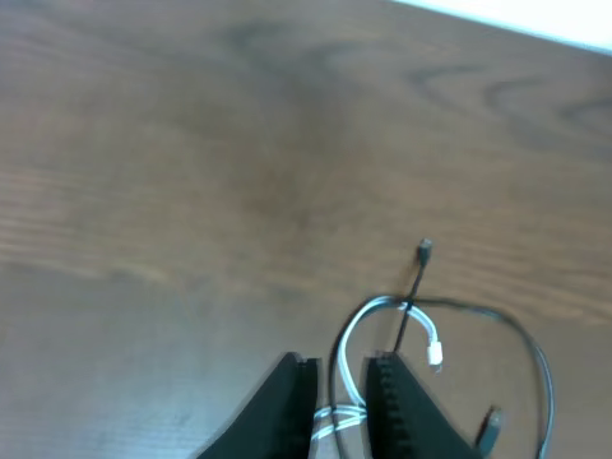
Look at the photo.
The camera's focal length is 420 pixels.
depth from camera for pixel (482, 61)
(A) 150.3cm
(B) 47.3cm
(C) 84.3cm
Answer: (B) 47.3cm
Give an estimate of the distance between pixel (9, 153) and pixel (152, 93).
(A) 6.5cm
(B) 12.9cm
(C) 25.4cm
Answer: (B) 12.9cm
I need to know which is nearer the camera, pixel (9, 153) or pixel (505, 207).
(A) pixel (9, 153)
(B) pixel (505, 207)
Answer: (A) pixel (9, 153)
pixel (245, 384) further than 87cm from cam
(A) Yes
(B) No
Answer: (B) No
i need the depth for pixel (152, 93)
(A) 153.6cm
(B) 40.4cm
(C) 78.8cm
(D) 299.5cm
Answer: (B) 40.4cm
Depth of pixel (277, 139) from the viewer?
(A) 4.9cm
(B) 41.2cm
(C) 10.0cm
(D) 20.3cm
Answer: (B) 41.2cm
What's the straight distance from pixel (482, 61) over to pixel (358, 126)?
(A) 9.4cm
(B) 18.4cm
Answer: (B) 18.4cm
